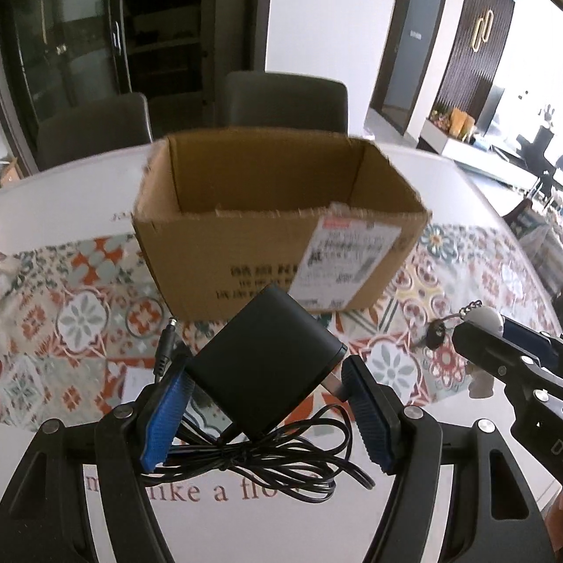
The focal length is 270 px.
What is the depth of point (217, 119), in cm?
65.6
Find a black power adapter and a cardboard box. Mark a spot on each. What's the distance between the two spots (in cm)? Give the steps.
Black power adapter: pixel (269, 357), depth ≈ 9.7 cm
Cardboard box: pixel (201, 242), depth ≈ 18.9 cm
Gap across the image ≈ 7.6 cm
Depth gap = 18.9 − 9.7 = 9.2 cm
Distance = √(gap across the image² + depth gap²) = √(7.6² + 9.2²) = 11.9 cm
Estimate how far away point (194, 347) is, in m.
0.28
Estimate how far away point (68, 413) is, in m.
0.22
